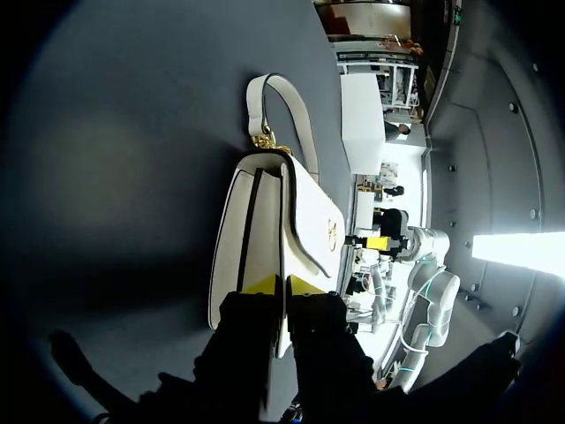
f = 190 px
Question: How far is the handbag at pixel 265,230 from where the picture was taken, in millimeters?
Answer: 120 mm

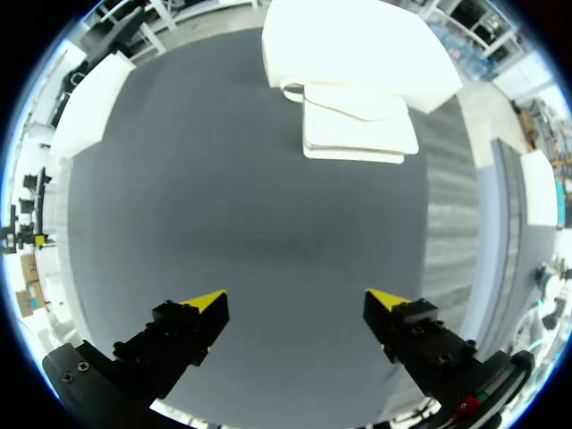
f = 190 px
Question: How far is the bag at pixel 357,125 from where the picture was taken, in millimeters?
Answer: 257 mm

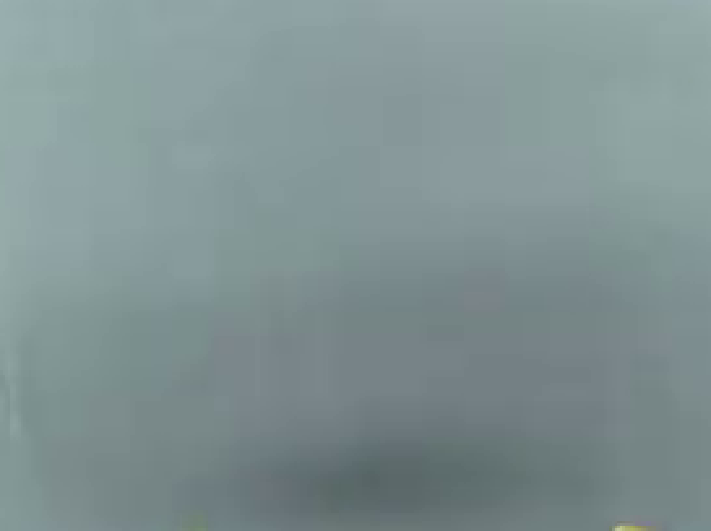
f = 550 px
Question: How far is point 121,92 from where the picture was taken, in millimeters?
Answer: 271 mm

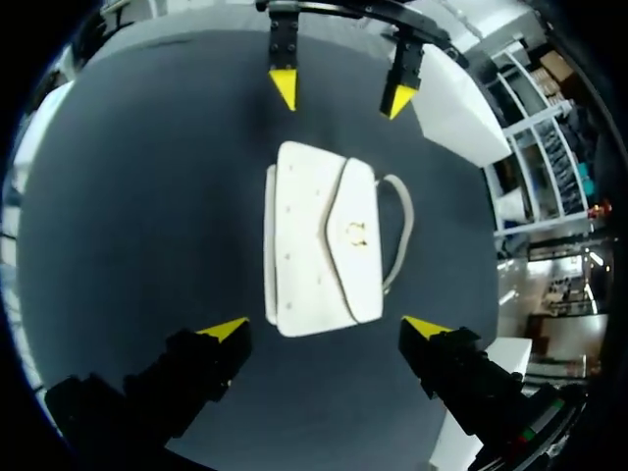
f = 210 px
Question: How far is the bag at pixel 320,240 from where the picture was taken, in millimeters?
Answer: 206 mm

